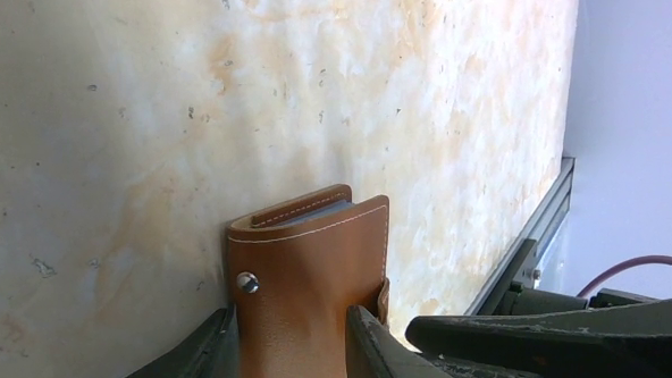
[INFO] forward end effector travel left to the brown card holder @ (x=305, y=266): 1.5 cm
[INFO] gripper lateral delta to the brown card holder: Right: 0.5 cm
